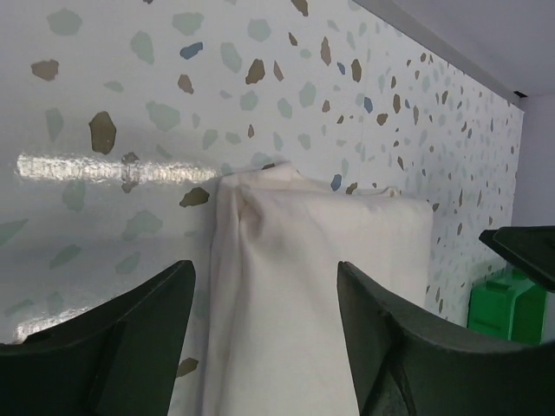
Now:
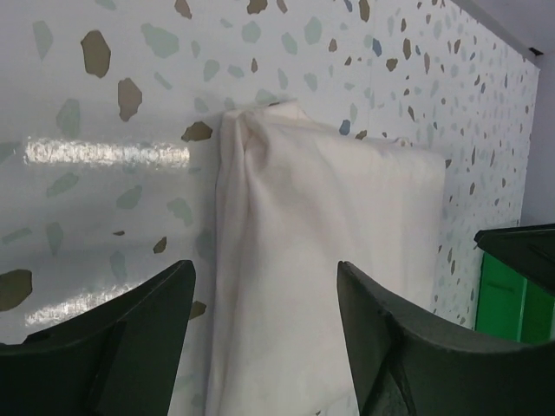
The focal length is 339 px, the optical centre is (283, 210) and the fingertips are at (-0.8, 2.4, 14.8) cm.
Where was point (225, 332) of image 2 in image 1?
[216, 390]
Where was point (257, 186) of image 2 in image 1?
[251, 253]
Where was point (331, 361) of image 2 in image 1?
[318, 413]
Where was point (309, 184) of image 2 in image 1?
[300, 247]
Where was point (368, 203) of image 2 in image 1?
[357, 256]
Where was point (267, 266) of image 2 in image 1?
[258, 327]
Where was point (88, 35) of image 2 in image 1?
[96, 117]
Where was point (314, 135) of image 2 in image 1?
[306, 200]
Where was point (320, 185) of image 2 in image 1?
[310, 247]
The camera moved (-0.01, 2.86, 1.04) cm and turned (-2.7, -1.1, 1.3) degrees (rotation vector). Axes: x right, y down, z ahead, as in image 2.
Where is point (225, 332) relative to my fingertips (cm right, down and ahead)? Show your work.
In image 1: (216, 390)
Lens distortion: small
With the camera's turn undone = (216, 390) rotated by (2.7, 1.1, -1.3) degrees = (228, 371)
Shift in y = 371 - 332 = 39 px
Pixels from centre = 371 - 210 = 161 px
Depth = (focal length * move down - pixels from centre * move ahead) / shift = (339 * 2.86 - 161 * 1.04) / 39 = (969.54 - 167.44) / 39 = 802.1 / 39 = 20.6 cm
Right of the camera = (x - centre x) * depth / focal length = (225 - 283) * 20.6 / 339 = -3.5 cm
Down from the camera = (y - centre y) * depth / focal length = (332 - 210) * 20.6 / 339 = 7.4 cm
From the fingertips = (right, down, depth) - fingertips = (-3.5, 7.4, 20.6) - (-0.8, 2.4, 14.8) = (-2.7, 5.0, 5.8) cm
Between the fingers? no
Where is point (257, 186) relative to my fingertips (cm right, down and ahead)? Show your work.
In image 1: (251, 253)
Lens distortion: small
With the camera's turn undone = (251, 253) rotated by (2.7, 1.1, -1.3) degrees = (258, 237)
Shift in y = 237 - 186 = 51 px
Pixels from centre = 237 - 210 = 27 px
Depth = (focal length * move down - pixels from centre * move ahead) / shift = (339 * 2.86 - 27 * 1.04) / 51 = (969.54 - 28.08) / 51 = 941.46 / 51 = 18.5 cm
Right of the camera = (x - centre x) * depth / focal length = (257 - 283) * 18.5 / 339 = -1.4 cm
Down from the camera = (y - centre y) * depth / focal length = (186 - 210) * 18.5 / 339 = -1.3 cm
From the fingertips = (right, down, depth) - fingertips = (-1.4, -1.3, 18.5) - (-0.8, 2.4, 14.8) = (-0.6, -3.7, 3.7) cm
Between the fingers? no
